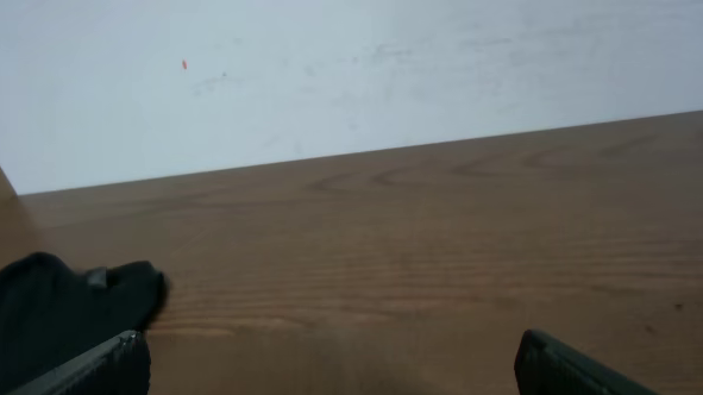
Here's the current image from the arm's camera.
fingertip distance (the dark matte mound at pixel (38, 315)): 0.35 m
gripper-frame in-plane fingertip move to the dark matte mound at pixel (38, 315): left 0.25 m, then down 0.15 m
